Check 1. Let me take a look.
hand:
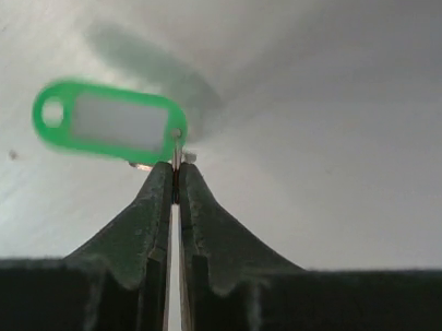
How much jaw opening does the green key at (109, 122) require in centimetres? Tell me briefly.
I'd say 2.3 centimetres.
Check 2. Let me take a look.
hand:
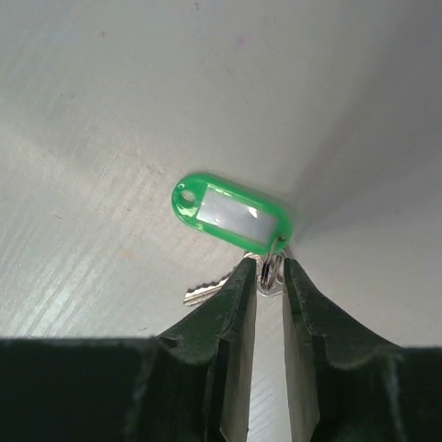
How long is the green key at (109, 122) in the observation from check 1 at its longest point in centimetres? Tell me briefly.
Probably 5.5 centimetres.
